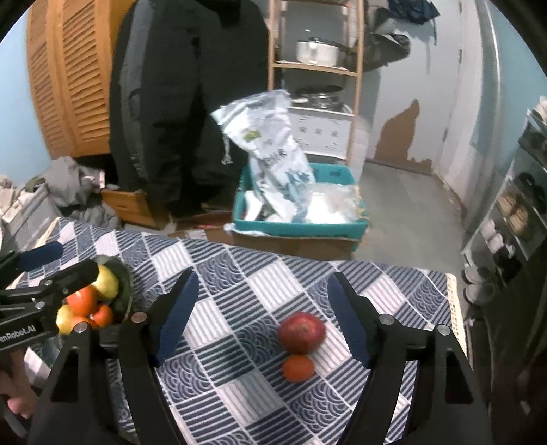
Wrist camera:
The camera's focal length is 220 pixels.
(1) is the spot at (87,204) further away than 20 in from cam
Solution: yes
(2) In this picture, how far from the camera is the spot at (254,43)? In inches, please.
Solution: about 22 in
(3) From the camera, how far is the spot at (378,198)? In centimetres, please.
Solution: about 121 cm
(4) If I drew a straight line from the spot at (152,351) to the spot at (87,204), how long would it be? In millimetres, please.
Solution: about 1087 mm
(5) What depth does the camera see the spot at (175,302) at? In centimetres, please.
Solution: about 8 cm
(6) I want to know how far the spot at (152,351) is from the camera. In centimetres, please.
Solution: about 6 cm
